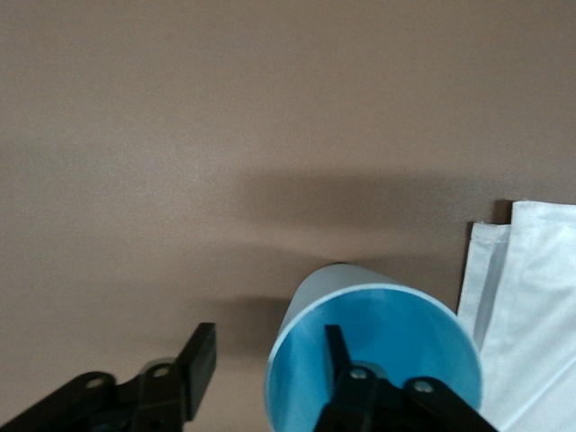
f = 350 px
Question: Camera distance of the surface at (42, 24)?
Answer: 19.0 cm

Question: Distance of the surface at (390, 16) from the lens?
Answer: 18.9 cm

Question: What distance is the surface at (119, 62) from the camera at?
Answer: 19.2 cm

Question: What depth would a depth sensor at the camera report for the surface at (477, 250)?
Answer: 19.8 cm

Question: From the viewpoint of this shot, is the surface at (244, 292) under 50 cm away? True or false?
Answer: True

